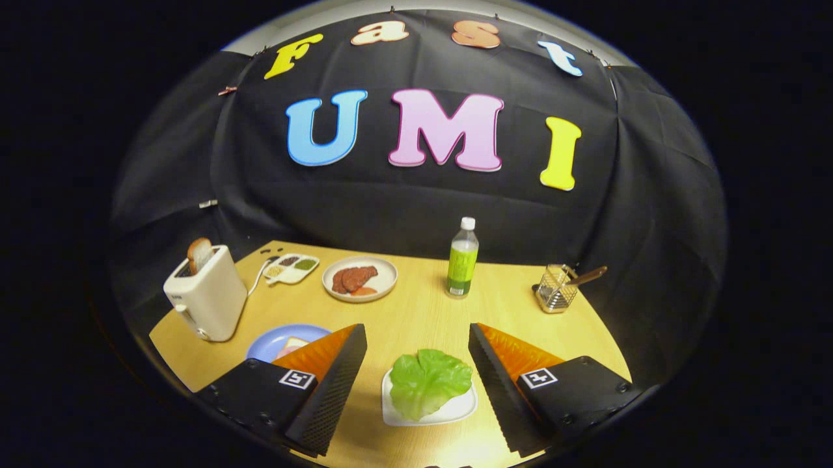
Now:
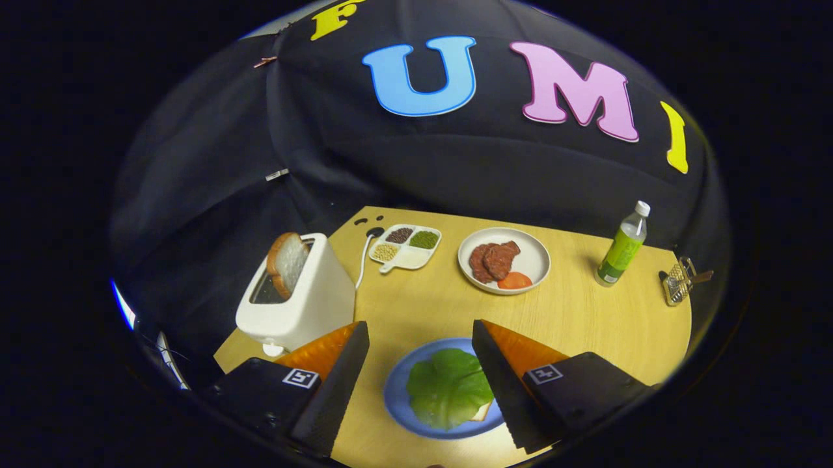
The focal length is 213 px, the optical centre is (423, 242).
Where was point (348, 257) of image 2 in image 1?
[248, 275]
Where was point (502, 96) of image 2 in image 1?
[376, 145]
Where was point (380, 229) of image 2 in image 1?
[277, 256]
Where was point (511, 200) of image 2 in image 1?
[382, 234]
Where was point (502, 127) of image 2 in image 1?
[374, 172]
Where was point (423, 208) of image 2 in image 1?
[313, 243]
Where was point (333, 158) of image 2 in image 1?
[252, 196]
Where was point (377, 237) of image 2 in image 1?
[272, 262]
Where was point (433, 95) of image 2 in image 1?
[325, 147]
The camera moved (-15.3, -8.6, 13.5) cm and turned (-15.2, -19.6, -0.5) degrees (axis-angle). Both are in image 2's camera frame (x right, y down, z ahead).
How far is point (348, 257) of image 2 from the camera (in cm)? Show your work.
Same point in image 1: (248, 275)
Lens distortion: too large to triangulate
Depth by eye ≈ 53.6 cm
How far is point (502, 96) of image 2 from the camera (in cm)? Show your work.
Same point in image 1: (376, 145)
Lens distortion: too large to triangulate
Depth by eye ≈ 38.2 cm
